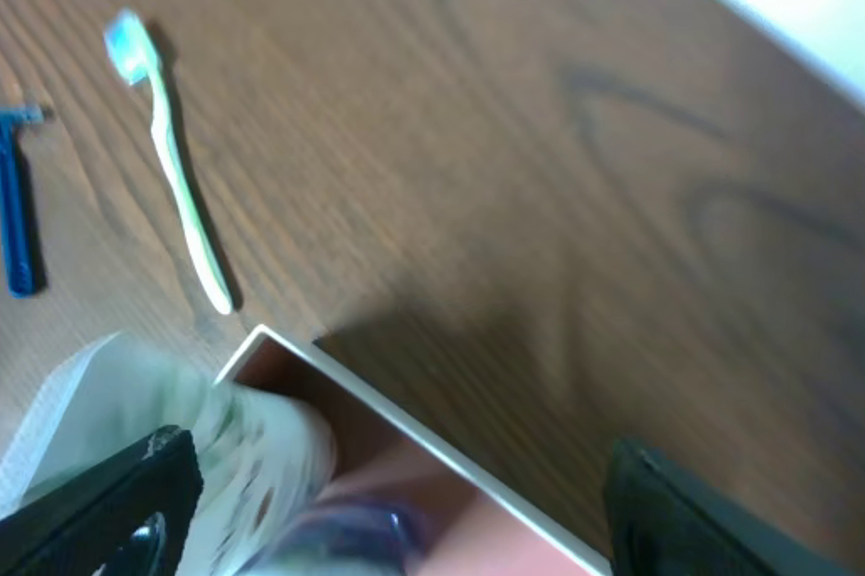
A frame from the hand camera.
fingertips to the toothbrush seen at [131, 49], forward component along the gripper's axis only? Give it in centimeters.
Still 26.3 cm.
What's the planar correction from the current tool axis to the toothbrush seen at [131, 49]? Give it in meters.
Move 0.152 m left and 0.061 m up.
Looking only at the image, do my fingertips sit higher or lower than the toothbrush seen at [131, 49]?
In the image, the fingertips appear lower than the toothbrush seen at [131, 49].
